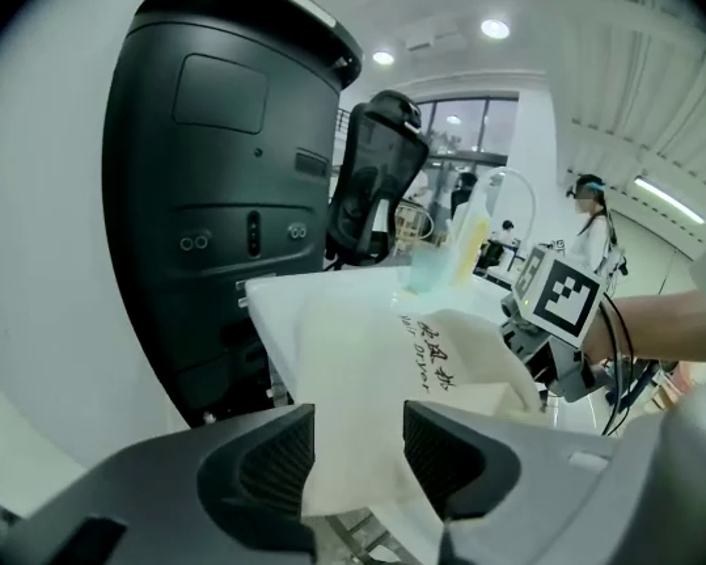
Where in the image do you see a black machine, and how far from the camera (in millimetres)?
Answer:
(233, 188), 311 millimeters
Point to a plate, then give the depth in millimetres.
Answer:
not found
